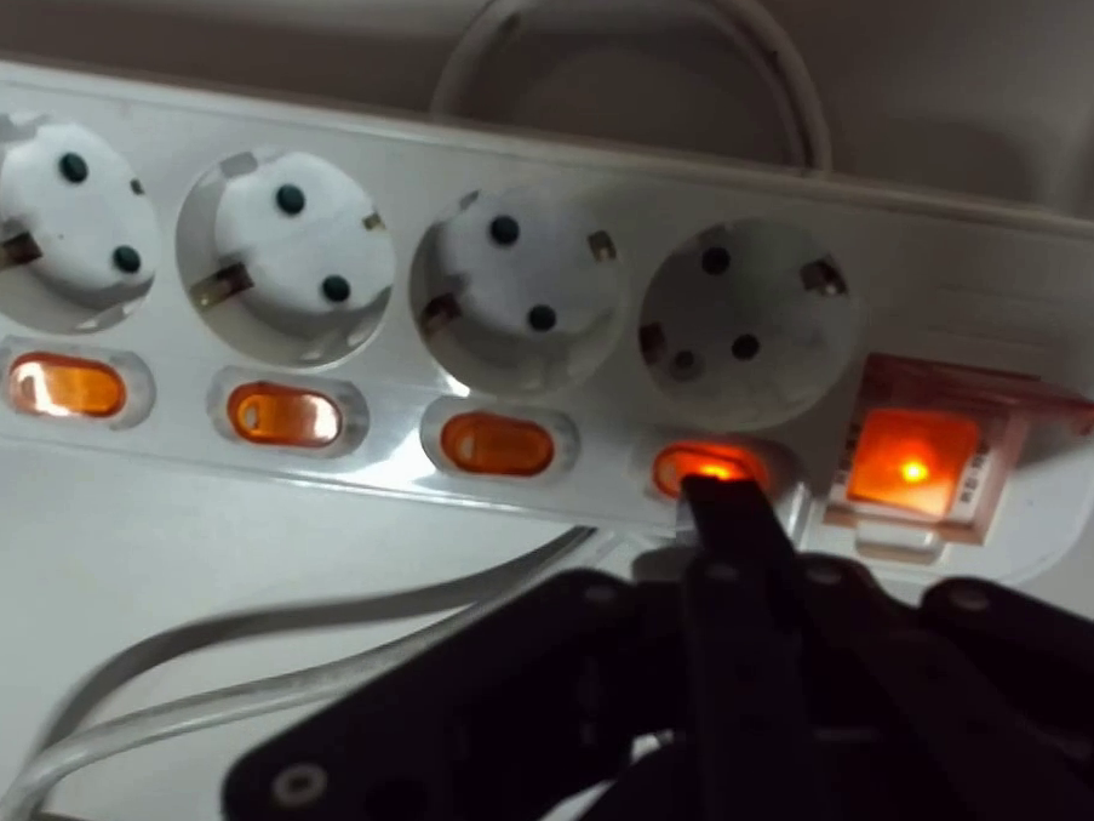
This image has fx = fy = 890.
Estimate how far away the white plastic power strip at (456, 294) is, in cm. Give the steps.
True size ≈ 7.2 cm
Edges: (428, 498), (480, 132)
Size in the image = √((480 − 428)² + (498 − 132)²) = 370 px
Distance = focal length × true size ÷ size in the image = 890 × 7.2 ÷ 370 = 17.3 cm
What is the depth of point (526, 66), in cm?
19.2
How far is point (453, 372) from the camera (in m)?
0.169
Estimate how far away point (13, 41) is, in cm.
18.8
